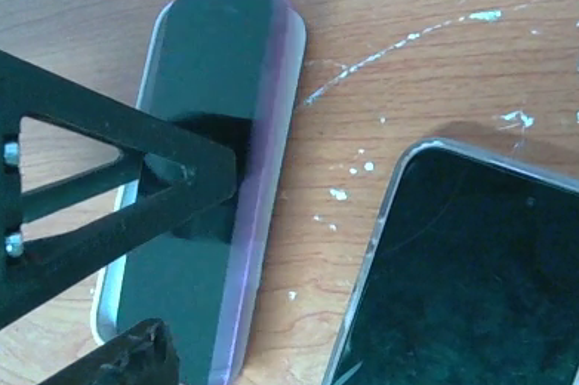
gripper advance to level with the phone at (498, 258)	6.8 cm
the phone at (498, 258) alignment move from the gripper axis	right: 3.4 cm, down: 3.4 cm
